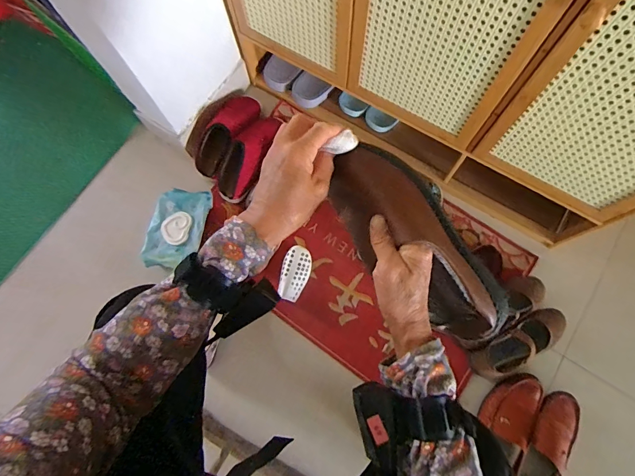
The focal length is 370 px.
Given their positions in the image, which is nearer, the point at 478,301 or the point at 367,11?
the point at 478,301

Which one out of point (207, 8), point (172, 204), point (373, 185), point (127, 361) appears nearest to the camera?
point (127, 361)

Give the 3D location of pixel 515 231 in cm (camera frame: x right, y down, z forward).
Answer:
(49.6, -1.7, 90.6)

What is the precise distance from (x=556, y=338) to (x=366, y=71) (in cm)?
70.6

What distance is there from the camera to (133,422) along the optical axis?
32.9cm

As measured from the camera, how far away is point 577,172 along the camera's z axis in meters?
0.638

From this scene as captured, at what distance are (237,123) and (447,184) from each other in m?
0.551

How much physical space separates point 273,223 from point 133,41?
1.961ft

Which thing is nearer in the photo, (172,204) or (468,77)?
(468,77)

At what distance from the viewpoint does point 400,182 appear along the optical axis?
14.50 inches

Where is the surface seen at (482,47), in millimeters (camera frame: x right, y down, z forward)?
(244, -280, 535)

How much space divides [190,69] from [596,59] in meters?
0.756

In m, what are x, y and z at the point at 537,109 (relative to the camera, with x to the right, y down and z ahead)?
(0.346, -0.202, 0.570)

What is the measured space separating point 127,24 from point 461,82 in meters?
0.607

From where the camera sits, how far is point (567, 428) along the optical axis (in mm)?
758

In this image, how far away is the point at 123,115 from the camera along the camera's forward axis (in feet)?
5.229

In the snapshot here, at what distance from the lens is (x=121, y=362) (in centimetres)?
31.7

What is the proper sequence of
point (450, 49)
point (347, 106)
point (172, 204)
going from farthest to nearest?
point (347, 106) > point (172, 204) > point (450, 49)

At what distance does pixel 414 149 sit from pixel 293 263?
0.432m

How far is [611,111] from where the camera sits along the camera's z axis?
0.505m

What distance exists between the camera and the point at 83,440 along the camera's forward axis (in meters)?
0.271

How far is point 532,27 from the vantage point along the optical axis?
1.543 feet

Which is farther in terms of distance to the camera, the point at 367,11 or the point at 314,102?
the point at 314,102
